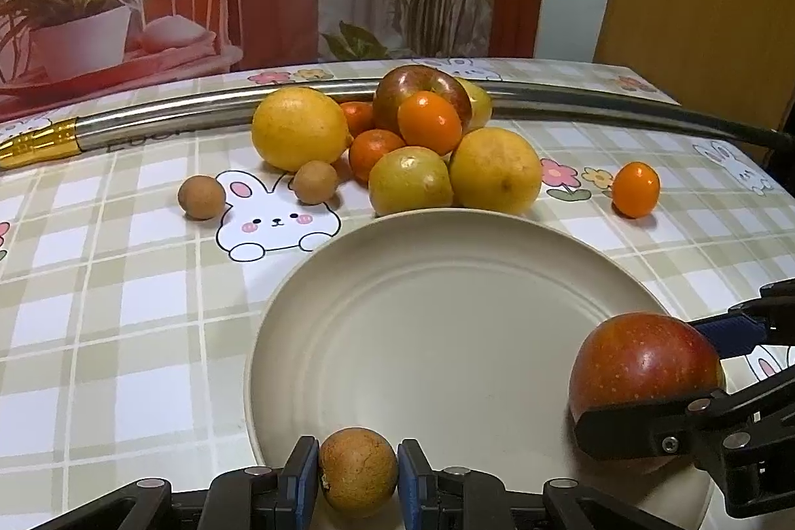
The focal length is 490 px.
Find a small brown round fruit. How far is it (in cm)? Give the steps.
Pixel: (358, 462)
Edges: (358, 428), (358, 517)
Size in the image = 517 - 428 = 89 px
Real size ≈ 2.8 cm
Depth = focal length · real size / size in the image = 490 · 2.8 / 89 = 15.4 cm
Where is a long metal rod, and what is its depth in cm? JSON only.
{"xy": [129, 125], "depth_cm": 32.8}
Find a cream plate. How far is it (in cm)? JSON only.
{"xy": [442, 329], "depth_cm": 22.2}
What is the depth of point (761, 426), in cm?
8.3
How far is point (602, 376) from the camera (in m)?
0.155
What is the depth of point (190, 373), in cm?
20.8
